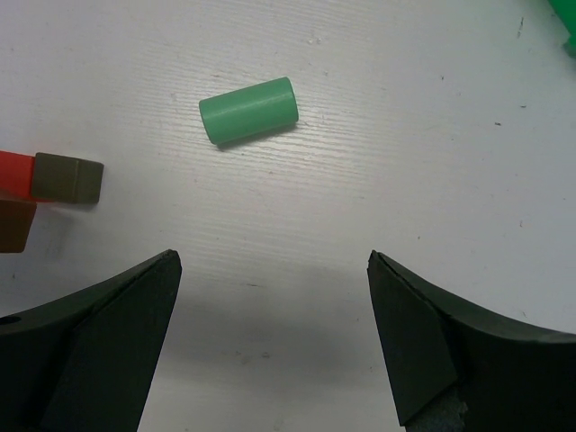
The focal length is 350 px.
**Question:** If someone accidentally deleted half the image and the brown block near (x=16, y=211) vanished, which half went, left or right?
**Answer:** left

**Question:** To drag the grey-brown block near (x=63, y=179) away from the centre of the photo, which way should it be pulled, right or left?
**Answer:** left

